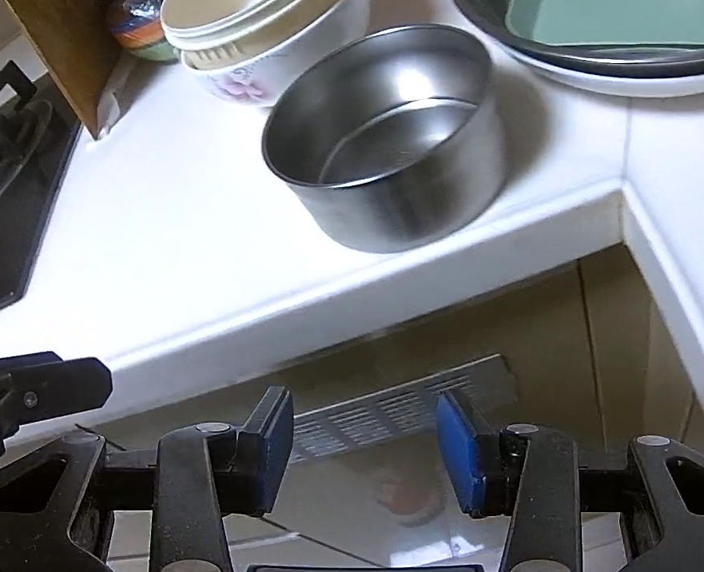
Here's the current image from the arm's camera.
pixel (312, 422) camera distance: 42 centimetres.
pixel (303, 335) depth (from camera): 29 centimetres.
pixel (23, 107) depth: 60 centimetres.
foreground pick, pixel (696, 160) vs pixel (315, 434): Pixel (696, 160).
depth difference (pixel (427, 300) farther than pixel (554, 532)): 21 centimetres.
